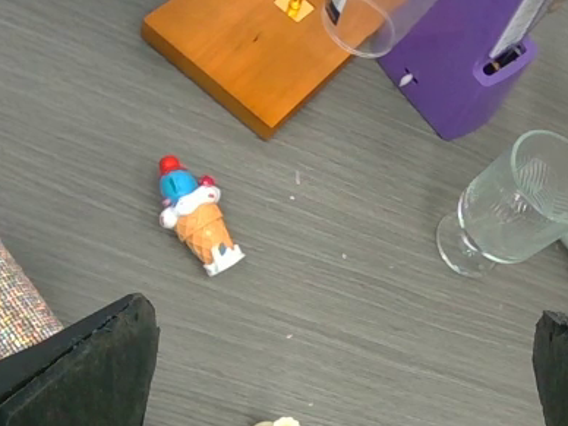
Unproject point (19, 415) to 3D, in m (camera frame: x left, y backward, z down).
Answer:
(0.036, -0.089, 0.028)

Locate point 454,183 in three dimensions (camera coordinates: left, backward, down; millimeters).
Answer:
(-140, -505, -24)

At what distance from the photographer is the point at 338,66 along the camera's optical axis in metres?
0.50

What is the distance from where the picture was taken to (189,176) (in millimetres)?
408

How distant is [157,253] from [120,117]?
10.2 cm

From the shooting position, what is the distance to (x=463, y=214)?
43.0 centimetres

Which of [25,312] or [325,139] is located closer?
[25,312]

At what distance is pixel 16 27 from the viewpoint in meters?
0.46

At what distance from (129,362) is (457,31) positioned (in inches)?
16.06

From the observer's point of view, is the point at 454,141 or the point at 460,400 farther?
the point at 454,141

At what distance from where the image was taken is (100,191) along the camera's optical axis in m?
0.42

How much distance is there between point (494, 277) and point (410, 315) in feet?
0.27

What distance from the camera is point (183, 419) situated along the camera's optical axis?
0.38 meters

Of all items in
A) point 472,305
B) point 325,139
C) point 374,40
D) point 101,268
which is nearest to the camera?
point 374,40

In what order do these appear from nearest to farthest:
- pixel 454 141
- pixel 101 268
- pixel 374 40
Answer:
1. pixel 374 40
2. pixel 101 268
3. pixel 454 141

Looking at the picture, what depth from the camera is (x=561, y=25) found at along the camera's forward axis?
24.88 inches

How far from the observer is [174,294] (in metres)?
0.41

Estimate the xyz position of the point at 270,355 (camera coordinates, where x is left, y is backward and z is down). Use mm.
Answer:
(8, -406, 91)

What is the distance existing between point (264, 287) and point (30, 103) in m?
0.20

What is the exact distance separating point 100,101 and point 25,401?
38.5 cm

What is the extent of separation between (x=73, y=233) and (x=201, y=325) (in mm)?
97

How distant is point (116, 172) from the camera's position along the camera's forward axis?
1.422ft
